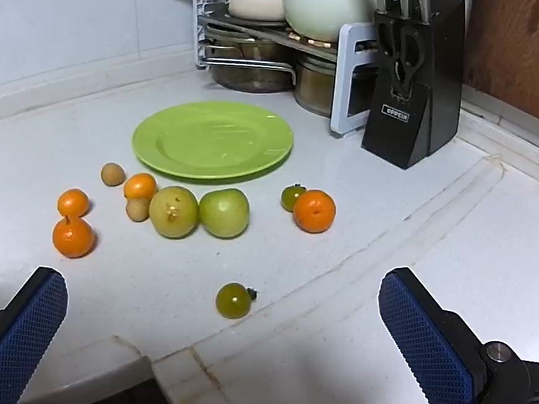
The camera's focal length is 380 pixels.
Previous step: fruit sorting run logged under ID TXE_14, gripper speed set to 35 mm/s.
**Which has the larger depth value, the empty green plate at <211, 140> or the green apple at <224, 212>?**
the empty green plate

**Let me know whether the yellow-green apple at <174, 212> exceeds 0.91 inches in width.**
yep

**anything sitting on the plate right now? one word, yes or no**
No

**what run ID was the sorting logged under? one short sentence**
The sorting run was logged under TXE_14.

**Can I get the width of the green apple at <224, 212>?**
1.9 inches

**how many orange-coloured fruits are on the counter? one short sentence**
There are four orange-coloured fruits on the counter.

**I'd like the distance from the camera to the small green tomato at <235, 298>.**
11.1 inches

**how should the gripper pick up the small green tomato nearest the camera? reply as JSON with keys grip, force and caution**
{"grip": "close both fingers around its sides", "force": "light", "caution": "it is round and may roll or bruise"}

